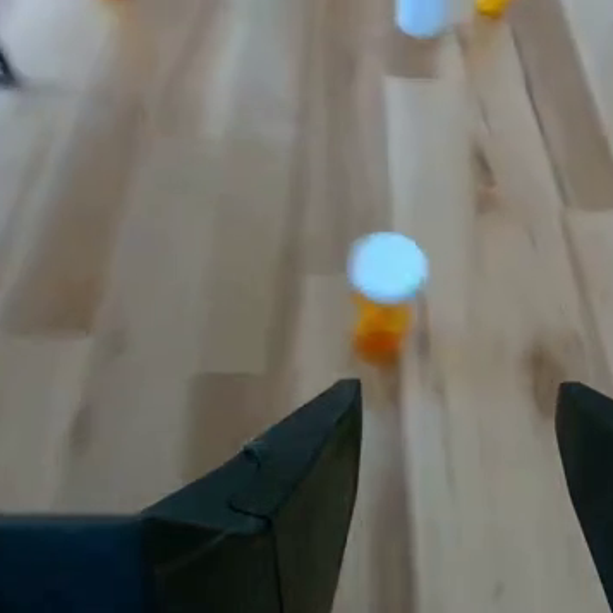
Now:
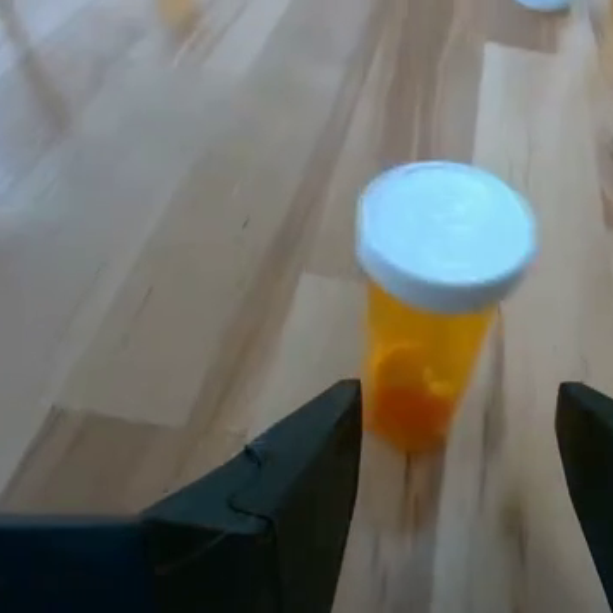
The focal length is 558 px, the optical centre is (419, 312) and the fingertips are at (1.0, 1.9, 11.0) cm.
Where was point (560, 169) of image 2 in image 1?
[447, 177]
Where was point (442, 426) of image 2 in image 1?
[396, 345]
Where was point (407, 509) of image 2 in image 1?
[386, 393]
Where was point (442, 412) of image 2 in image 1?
[395, 338]
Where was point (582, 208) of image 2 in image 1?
[462, 202]
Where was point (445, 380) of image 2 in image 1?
[396, 326]
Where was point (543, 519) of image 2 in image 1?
[454, 385]
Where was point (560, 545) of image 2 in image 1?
[466, 399]
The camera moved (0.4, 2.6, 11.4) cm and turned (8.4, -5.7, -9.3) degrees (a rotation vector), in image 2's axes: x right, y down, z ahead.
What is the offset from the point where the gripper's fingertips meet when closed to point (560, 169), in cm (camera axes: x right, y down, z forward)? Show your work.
In image 1: (447, 177)
Lens distortion: small
With the camera's turn undone = (447, 177) rotated by (-8.4, 5.7, 9.3) degrees = (516, 271)
Disparity in y = 271 - 169 = 102 px
Pixels from centre = 271 - 312 = -41 px
Depth = (focal length × move down - pixels from centre × move ahead) / disparity = (558 × 2.6 - (-41) × 11.4) / 102 = (1450.8 - (-467.4)) / 102 = 1918.2 / 102 = 18.8 cm
Right of the camera = (x - centre x) × depth / focal length = (560 - 419) × 18.8 / 558 = 4.8 cm
Down from the camera = (y - centre y) × depth / focal length = (169 - 312) × 18.8 / 558 = -4.8 cm
Offset = (right, down, depth) - fingertips = (4.8, -4.8, 18.8) - (1.0, 1.9, 11.0) = (3.8, -6.7, 7.8) cm
Would the fingertips close on that exact spot? no
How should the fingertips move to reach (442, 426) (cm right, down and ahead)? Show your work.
In image 1: (396, 345)
Lens distortion: small
With the camera's turn undone = (396, 345) rotated by (-8.4, 5.7, 9.3) degrees = (440, 428)
Disparity in x = 440 - 442 = -2 px, too small to triangulate
Estimated depth ≈ 12.3 cm
Right of the camera = (x - centre x) × depth / focal length = (442 - 419) × 12.3 / 558 = 0.5 cm
Down from the camera = (y - centre y) × depth / focal length = (426 - 312) × 12.3 / 558 = 2.5 cm
Offset = (right, down, depth) - fingertips = (0.5, 2.5, 12.3) - (1.0, 1.9, 11.0) = (-0.5, 0.6, 1.3) cm
Would the fingertips close on that exact spot? maybe
